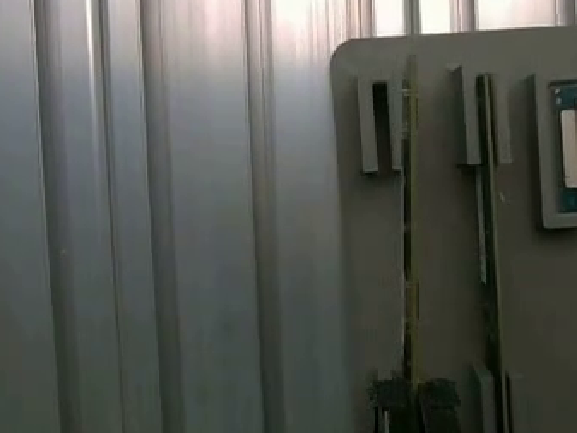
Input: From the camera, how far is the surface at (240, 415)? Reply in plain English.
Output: The camera is separated from the surface at (240, 415) by 27.1 cm.
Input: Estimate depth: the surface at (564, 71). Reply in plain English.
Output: From where the picture was taken, the surface at (564, 71) is about 23.9 cm away.
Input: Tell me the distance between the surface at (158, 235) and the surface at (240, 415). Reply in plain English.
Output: The surface at (158, 235) and the surface at (240, 415) sit about 7.7 cm from each other.
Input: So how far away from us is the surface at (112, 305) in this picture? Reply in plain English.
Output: The distance between the lens and the surface at (112, 305) is 27.2 cm.
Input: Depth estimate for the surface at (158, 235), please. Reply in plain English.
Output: The z-distance from the camera to the surface at (158, 235) is 26.9 cm.
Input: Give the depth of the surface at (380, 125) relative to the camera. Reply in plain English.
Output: The surface at (380, 125) sits 23.5 cm from the camera.
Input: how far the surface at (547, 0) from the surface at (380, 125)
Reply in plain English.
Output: The surface at (547, 0) and the surface at (380, 125) sit about 8.5 cm from each other.
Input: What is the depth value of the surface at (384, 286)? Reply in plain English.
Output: By my estimate, the surface at (384, 286) is 25.5 cm from the camera.
